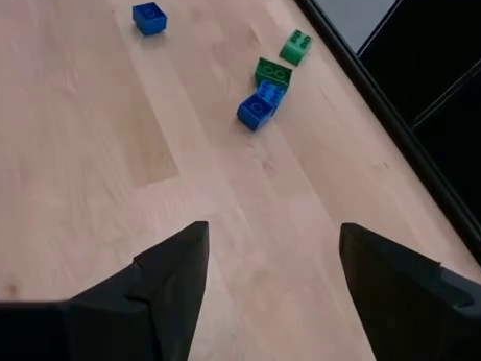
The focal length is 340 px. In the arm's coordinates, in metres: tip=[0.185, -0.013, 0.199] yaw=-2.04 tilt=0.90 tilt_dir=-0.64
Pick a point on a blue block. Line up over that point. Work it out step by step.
Blue block: pixel (148, 16)
Going straight down, the gripper lands at: (206, 318)
Error right in the image: about -0.099 m
Error up in the image: about 0.346 m
Image right, in the arm's axes = (cos(yaw), sin(yaw)) = (cos(-2.04), sin(-2.04)) = (-0.452, -0.892)
Image up, in the arm's axes = (-sin(yaw), cos(yaw)) = (0.892, -0.452)
Move = error right * image right + error up * image up = -0.099 * (-0.452, -0.892) + 0.346 * (0.892, -0.452) = (0.353, -0.068) m
Target = tip + move = (0.185, -0.013) + (0.353, -0.068) = (0.538, -0.081) m
Distance to move = sqrt(0.353^2 + (-0.068)^2) = 0.359 m
Already lined up (within 0.02 m)? 0.359 >= 0.02, so no
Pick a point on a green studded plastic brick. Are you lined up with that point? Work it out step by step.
Green studded plastic brick: pixel (299, 42)
Going straight down, the gripper lands at: (206, 318)
Error right in the image: about 0.110 m
Error up in the image: about 0.375 m
Image right, in the arm's axes = (cos(yaw), sin(yaw)) = (cos(-2.04), sin(-2.04)) = (-0.452, -0.892)
Image up, in the arm's axes = (-sin(yaw), cos(yaw)) = (0.892, -0.452)
Move = error right * image right + error up * image up = 0.110 * (-0.452, -0.892) + 0.375 * (0.892, -0.452) = (0.285, -0.268) m
Target = tip + move = (0.185, -0.013) + (0.285, -0.268) = (0.470, -0.281) m
Distance to move = sqrt(0.285^2 + (-0.268)^2) = 0.391 m
Lined up (within 0.02 m)? 0.391 >= 0.02, so no
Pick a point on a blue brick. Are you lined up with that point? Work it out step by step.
Blue brick: pixel (269, 91)
Going straight down, the gripper lands at: (206, 318)
Error right in the image: about 0.060 m
Error up in the image: about 0.262 m
Image right, in the arm's axes = (cos(yaw), sin(yaw)) = (cos(-2.04), sin(-2.04)) = (-0.452, -0.892)
Image up, in the arm's axes = (-sin(yaw), cos(yaw)) = (0.892, -0.452)
Move = error right * image right + error up * image up = 0.060 * (-0.452, -0.892) + 0.262 * (0.892, -0.452) = (0.207, -0.172) m
Target = tip + move = (0.185, -0.013) + (0.207, -0.172) = (0.392, -0.185) m
Distance to move = sqrt(0.207^2 + (-0.172)^2) = 0.269 m
Lined up (within 0.02 m)? 0.269 >= 0.02, so no
